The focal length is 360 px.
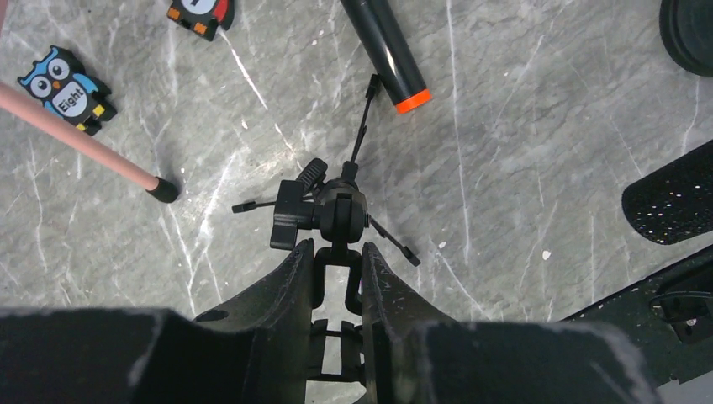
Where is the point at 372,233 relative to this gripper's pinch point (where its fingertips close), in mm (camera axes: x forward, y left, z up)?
(211, -22, -11)

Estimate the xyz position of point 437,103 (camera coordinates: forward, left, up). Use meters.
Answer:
(0.341, -0.077, 0.094)

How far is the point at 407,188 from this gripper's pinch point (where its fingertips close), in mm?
214

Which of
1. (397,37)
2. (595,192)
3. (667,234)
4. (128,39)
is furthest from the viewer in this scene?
(595,192)

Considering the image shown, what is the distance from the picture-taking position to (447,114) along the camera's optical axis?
0.342m

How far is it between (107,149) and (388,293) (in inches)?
11.13

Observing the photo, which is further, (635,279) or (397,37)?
(635,279)

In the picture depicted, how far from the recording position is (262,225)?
35.8 centimetres

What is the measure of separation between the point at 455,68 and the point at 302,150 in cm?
16.2

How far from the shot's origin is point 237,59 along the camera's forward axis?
33.3 centimetres

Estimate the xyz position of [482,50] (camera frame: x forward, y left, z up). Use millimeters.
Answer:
(333, -117, 141)

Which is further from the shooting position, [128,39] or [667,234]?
[128,39]

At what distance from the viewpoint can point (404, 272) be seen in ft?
1.204

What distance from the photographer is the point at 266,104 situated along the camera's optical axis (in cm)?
34.0

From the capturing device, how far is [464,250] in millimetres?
364

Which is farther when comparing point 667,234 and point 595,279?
point 595,279

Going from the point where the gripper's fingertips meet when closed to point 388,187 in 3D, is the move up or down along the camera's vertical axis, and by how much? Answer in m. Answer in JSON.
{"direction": "up", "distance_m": 0.034}

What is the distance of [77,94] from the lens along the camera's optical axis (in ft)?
1.047

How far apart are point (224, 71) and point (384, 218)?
0.204 m

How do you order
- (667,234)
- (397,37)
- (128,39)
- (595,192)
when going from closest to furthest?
(667,234)
(397,37)
(128,39)
(595,192)

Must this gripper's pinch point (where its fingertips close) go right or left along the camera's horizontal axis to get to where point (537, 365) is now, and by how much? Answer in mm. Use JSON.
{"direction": "right", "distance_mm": 22}

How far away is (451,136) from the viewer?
345mm

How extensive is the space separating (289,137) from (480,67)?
0.190m

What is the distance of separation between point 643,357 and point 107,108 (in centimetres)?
58.8

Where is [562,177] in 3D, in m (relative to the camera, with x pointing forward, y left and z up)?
(0.352, -0.203, 0.027)

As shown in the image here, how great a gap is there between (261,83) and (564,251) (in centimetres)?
33.9

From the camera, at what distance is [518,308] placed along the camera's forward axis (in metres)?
0.374
